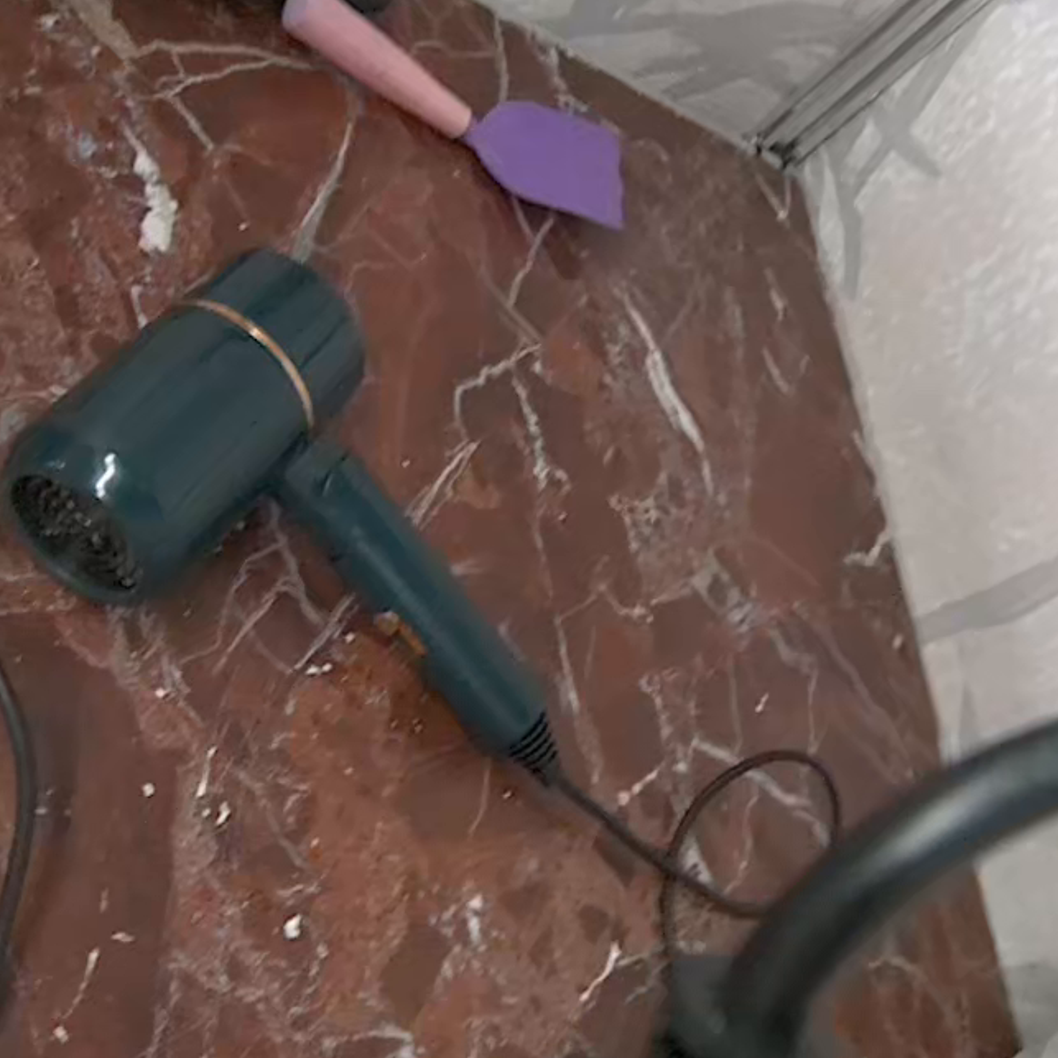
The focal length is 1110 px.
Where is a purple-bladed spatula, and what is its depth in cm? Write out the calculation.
Position in the image: (545, 155)
Edge pixels: (283, 19), (623, 194)
Apparent size = √((623 - 283)² + (194 - 19)²) = 382 px
Real size ≈ 19.5 cm
Depth = focal length · real size / apparent size = 1110 · 19.5 / 382 = 56.7 cm
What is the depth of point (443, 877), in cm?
41.8
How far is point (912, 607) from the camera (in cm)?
74.8
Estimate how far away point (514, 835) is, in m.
0.446
